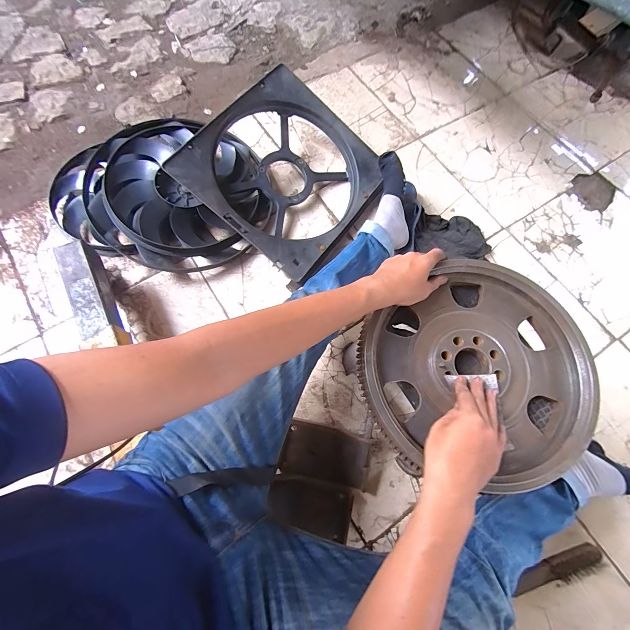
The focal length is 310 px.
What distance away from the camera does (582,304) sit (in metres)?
0.837

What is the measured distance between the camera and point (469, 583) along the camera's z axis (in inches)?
17.85

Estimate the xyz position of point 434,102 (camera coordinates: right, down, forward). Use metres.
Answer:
(0.407, -0.728, 1.061)

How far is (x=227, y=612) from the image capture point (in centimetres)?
34.4

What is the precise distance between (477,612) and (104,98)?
60.88 inches

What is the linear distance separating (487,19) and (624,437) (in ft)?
4.779

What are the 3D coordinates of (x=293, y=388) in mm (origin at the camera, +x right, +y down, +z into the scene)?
(-38, 129, 545)

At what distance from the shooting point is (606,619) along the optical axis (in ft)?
1.975

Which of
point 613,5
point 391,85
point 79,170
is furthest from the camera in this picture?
point 391,85

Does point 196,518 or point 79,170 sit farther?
point 79,170

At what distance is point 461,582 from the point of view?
17.87 inches

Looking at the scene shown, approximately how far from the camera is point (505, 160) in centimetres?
98.9

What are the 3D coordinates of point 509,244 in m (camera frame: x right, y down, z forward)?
(0.564, -0.204, 0.898)

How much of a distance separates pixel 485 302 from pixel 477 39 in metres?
1.272

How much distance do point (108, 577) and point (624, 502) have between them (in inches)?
38.62

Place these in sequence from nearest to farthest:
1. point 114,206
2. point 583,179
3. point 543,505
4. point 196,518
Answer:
1. point 196,518
2. point 543,505
3. point 114,206
4. point 583,179

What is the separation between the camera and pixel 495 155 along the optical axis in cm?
99.8

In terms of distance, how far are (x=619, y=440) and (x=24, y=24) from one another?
2.137 meters

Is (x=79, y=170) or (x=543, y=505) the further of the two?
(x=79, y=170)

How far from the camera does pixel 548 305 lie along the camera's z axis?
45.3cm

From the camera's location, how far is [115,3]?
1.144 metres

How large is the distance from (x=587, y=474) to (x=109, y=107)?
157.8 cm

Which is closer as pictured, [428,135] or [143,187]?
[143,187]
